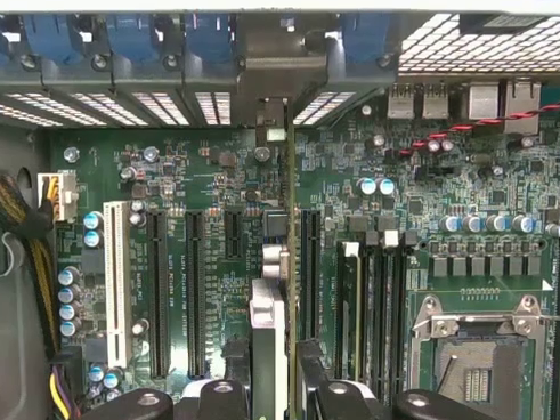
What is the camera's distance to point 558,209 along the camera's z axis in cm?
25.8

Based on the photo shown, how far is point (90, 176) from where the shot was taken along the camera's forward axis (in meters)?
0.232

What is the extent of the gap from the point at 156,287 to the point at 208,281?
0.091 ft

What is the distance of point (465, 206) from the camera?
0.253 meters

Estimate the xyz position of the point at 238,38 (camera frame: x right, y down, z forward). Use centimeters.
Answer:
(-1.2, -4.8, 12.5)

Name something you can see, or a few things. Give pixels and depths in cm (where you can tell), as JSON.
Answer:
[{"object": "processor socket", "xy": [475, 337], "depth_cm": 25.6}, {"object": "gpu", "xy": [275, 315]}, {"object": "motherboard", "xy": [225, 177], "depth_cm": 23.9}]

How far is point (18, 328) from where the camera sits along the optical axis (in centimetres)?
20.4

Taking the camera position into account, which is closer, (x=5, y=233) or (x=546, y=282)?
(x=5, y=233)

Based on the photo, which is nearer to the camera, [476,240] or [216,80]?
[216,80]

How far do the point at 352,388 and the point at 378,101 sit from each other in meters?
0.164

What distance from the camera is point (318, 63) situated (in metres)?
0.131

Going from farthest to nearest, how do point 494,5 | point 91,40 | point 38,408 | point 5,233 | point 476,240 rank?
point 476,240, point 38,408, point 5,233, point 91,40, point 494,5

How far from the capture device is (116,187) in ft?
0.765

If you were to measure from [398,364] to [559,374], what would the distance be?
9.2 centimetres

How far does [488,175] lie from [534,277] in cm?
6.4

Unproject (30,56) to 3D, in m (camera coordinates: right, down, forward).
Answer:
(-0.071, -0.043, 0.122)

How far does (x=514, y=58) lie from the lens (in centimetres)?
18.9

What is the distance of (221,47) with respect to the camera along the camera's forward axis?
12.0 cm
